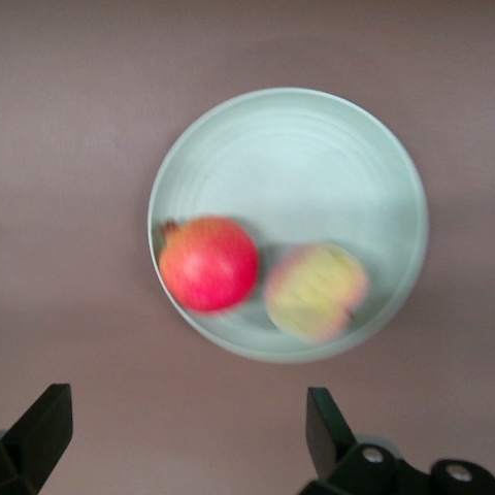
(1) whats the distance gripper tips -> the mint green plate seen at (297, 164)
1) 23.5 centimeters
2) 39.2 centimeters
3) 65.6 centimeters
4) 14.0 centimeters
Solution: 1
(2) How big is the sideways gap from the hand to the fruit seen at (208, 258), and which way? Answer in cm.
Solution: 0.4 centimeters right
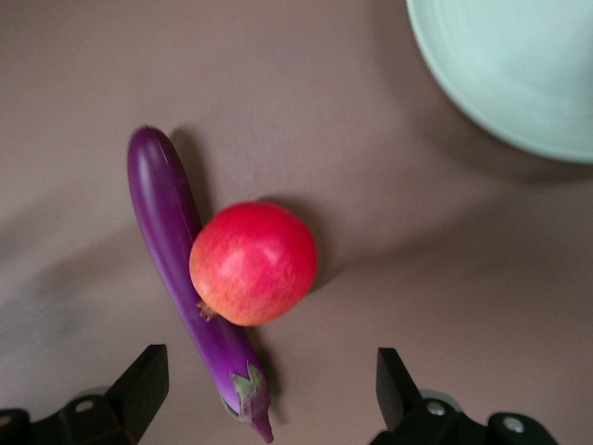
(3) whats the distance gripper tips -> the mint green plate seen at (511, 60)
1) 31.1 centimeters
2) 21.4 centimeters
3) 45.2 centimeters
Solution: 2
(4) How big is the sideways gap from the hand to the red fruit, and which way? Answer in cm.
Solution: 1.4 centimeters left
